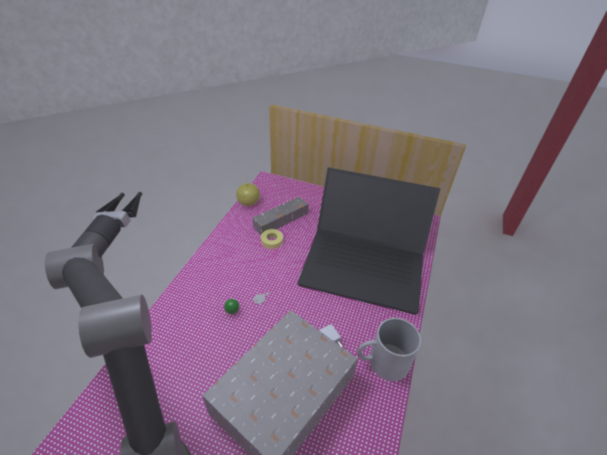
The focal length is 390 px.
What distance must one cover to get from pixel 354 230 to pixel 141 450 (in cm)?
75.5

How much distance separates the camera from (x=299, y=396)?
73.6 centimetres

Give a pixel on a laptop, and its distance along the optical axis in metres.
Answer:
[371, 240], 1.143 metres

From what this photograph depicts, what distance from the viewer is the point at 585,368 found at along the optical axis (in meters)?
1.847

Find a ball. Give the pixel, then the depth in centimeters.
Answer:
(231,306), 93.9 centimeters

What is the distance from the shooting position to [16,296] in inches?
80.30

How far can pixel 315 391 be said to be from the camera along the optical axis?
74.3 cm

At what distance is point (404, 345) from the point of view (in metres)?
0.886

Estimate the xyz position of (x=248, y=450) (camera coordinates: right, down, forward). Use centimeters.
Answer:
(-10.1, 41.0, 71.6)

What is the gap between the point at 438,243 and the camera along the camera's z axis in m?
2.429

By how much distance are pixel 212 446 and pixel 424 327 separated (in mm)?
1472

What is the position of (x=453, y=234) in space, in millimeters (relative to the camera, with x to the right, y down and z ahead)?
(961, 46, 2494)

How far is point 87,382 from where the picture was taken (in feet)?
5.637

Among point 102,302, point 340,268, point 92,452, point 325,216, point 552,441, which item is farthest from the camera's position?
point 552,441

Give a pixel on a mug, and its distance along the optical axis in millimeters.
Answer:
(396,342), 898 millimeters

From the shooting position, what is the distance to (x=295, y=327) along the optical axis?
845mm

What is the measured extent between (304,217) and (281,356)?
1.757 ft

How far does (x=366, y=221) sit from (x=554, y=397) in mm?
1359

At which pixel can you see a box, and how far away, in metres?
(281,215), 1.176 metres

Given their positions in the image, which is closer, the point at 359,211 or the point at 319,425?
the point at 319,425

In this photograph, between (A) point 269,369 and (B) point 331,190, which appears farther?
(B) point 331,190
